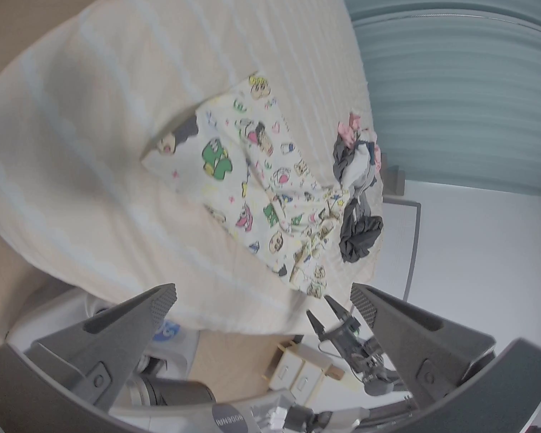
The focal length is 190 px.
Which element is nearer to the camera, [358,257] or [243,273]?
[243,273]

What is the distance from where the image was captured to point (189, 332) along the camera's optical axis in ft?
1.545

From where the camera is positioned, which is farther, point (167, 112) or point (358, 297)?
point (167, 112)

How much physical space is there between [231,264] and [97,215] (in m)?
0.206

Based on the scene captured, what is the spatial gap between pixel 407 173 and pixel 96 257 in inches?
99.15

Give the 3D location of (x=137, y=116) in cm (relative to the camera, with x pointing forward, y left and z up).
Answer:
(15.0, 14.0, 10.3)

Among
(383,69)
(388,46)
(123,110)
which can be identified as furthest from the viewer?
(383,69)

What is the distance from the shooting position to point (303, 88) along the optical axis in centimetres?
39.2

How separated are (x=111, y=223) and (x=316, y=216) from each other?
19.16 inches

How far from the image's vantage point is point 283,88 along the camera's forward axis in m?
0.333

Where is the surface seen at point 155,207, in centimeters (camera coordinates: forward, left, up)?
(18.7, 12.9, 0.8)

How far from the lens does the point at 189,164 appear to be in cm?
17.7

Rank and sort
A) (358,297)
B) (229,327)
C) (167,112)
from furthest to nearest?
(229,327) → (167,112) → (358,297)

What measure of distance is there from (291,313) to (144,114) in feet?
1.939

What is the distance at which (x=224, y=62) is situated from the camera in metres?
0.215

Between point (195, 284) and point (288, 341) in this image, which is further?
point (288, 341)

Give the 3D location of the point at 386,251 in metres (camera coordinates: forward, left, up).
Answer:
(1.630, -1.117, -0.358)

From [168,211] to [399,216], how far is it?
2.117 meters

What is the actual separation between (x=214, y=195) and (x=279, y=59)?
13.02 inches

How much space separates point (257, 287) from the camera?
37.0 cm

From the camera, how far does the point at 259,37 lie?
0.252 meters

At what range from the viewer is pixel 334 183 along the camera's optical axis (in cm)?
62.7

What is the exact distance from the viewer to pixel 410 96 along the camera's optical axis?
1052 mm
